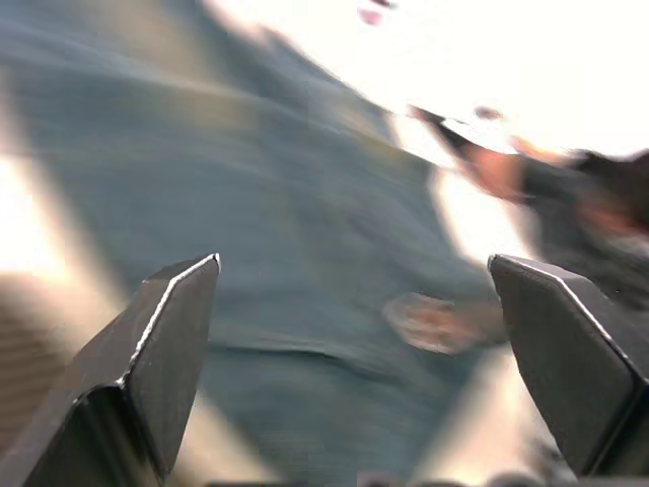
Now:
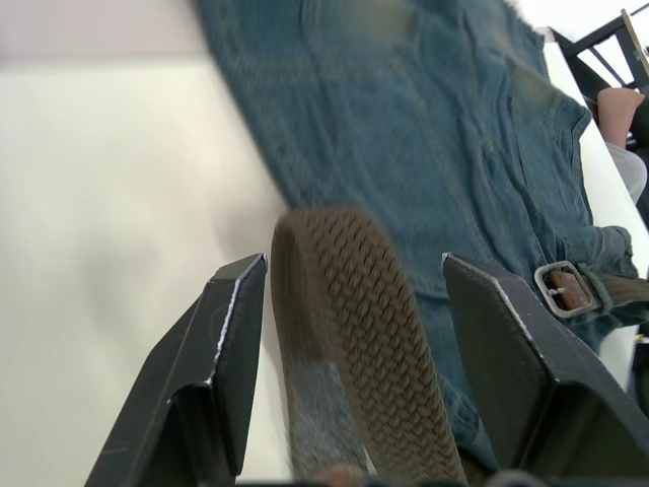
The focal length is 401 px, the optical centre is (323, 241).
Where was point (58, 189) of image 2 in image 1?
out of view
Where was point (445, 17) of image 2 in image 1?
[290, 106]
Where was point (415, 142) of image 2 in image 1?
[256, 212]
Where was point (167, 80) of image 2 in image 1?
out of view
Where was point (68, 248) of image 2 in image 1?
out of view
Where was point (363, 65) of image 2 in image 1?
[197, 152]
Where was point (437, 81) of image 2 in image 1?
[282, 158]
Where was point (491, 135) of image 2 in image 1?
[345, 198]
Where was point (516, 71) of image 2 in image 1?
[374, 143]
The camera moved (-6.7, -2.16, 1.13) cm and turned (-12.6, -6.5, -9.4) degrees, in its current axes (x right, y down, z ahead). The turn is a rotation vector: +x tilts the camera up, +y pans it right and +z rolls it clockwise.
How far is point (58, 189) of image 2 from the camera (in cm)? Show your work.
In image 1: out of view, so can't triangulate
Estimated depth ≈ 13.3 cm
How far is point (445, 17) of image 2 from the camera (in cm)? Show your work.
In image 1: (290, 106)
Lens distortion: small
Corrected for the turn = (290, 106) rotated by (12.6, 6.5, 9.4) degrees = (367, -2)
Shift in x = 367 - 445 = -78 px
Pixels from centre = 367 - 323 = 44 px
Depth = (focal length × move right - pixels from centre × move ahead) / shift = (401 × (-6.7) - 44 × 1.13) / (-78) = (-2686.7 - 49.72) / (-78) = -2736.42 / (-78) = 35.1 cm
